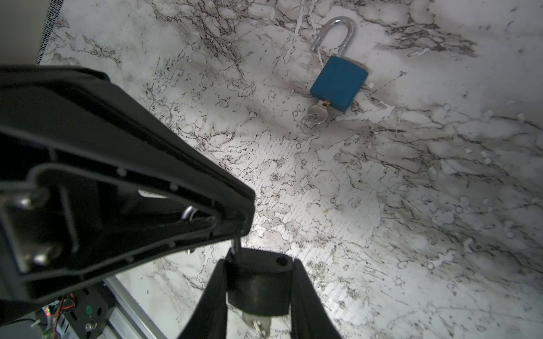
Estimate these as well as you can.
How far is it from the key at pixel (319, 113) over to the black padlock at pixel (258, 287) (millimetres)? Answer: 144 millimetres
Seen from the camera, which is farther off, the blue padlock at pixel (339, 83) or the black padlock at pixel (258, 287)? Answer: the blue padlock
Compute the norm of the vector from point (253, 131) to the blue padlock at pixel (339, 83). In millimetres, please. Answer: 92 millimetres
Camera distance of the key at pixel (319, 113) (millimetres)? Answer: 177 millimetres
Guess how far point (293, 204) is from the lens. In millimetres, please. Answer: 186 millimetres
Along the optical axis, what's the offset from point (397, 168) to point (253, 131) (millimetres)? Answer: 42 millimetres
